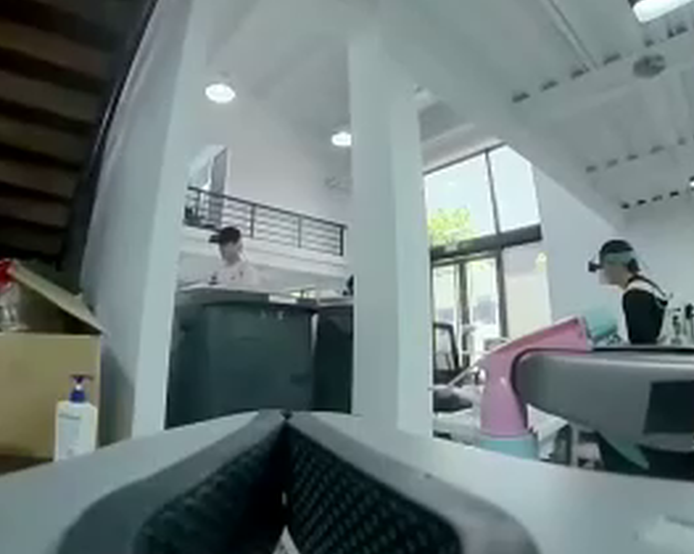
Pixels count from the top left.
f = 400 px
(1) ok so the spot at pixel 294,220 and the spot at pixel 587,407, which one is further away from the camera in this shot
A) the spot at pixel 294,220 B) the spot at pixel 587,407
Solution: A)
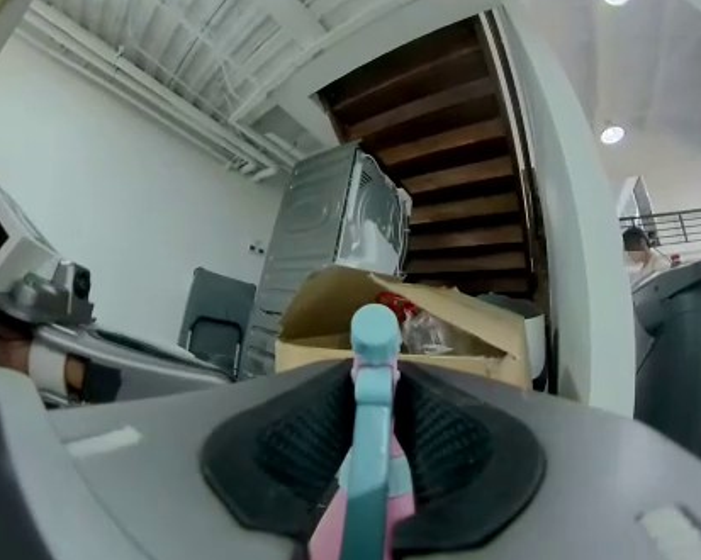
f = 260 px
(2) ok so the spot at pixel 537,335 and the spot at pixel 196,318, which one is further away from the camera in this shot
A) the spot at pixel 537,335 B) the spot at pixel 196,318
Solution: B)
